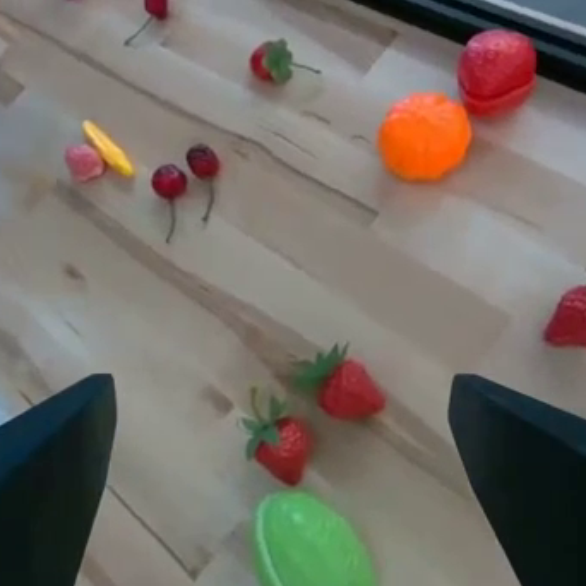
To fix the centring error on the orange near (425, 132), should the camera be rotated left or right?
right

If the camera pans left, does the orange near (425, 132) leave the frame later or earlier than whatever is at the centre right now?
earlier

